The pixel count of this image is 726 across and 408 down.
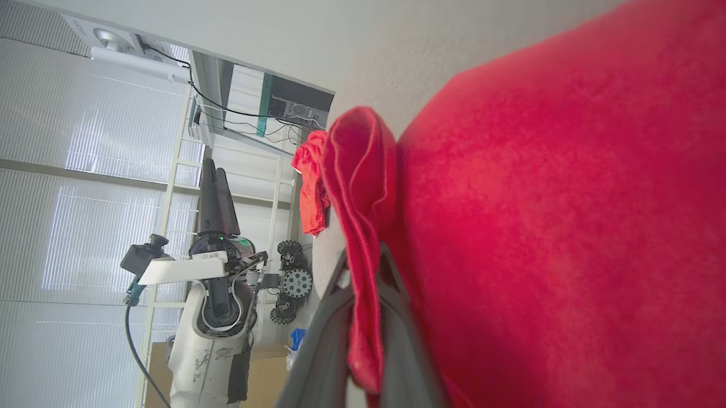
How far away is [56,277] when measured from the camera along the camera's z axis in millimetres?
1457

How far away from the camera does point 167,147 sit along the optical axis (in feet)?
5.471

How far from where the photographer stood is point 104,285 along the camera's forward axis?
5.078ft

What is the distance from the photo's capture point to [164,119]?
5.487 feet
